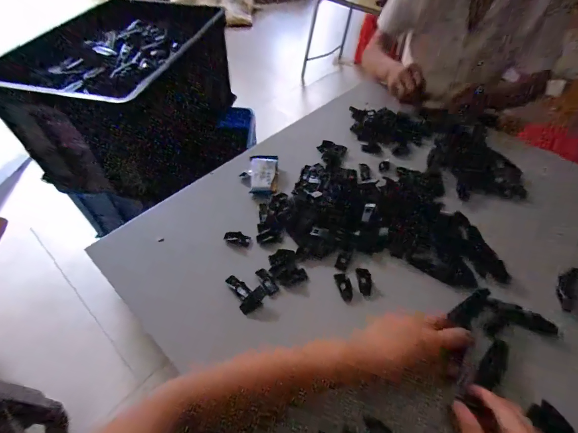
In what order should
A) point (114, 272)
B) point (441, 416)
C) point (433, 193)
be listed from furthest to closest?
point (433, 193)
point (114, 272)
point (441, 416)

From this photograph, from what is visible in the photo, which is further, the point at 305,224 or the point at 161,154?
the point at 161,154

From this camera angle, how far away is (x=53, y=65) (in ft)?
2.24

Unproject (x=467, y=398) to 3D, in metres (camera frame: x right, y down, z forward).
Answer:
(0.177, 0.181, 0.303)

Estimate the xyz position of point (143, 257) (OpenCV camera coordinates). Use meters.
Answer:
(-0.215, 0.061, 0.451)

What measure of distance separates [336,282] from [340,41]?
177.0cm

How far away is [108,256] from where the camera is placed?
0.44 metres

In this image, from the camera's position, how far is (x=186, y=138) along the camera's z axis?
2.947ft

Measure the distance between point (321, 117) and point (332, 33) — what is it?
1369mm

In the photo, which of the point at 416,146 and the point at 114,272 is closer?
the point at 114,272

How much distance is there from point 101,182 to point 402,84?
2.468ft

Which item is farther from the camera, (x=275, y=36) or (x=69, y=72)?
(x=275, y=36)

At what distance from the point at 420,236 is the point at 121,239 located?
17.54 inches

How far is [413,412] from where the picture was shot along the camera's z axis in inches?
12.48

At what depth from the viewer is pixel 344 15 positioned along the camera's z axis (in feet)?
5.46

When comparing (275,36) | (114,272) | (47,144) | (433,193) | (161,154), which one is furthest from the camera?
(275,36)

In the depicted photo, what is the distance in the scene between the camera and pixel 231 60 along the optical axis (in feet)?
8.45

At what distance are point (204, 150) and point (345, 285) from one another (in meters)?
0.72

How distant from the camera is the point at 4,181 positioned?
102.1 centimetres

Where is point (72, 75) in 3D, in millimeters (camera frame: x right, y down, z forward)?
(-504, -330, 708)

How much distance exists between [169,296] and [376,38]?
2.695 ft

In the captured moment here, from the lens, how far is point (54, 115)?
2.070ft

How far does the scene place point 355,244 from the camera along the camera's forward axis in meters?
0.45
